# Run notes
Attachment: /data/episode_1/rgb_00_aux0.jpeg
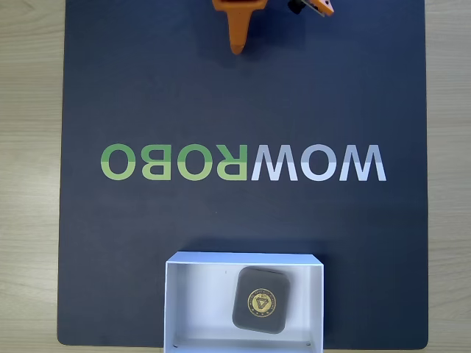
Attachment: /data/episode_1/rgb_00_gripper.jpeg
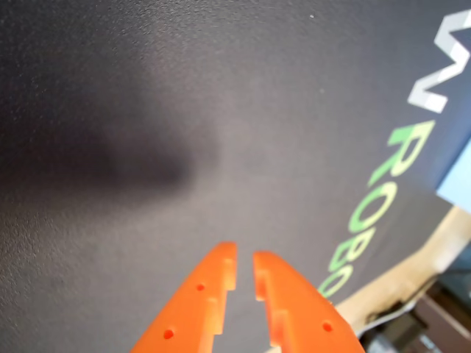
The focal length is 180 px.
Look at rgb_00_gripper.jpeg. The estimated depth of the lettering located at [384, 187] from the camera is 0.301 m.
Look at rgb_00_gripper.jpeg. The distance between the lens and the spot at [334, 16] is 0.134 m.
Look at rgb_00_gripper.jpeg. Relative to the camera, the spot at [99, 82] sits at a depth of 0.093 m.
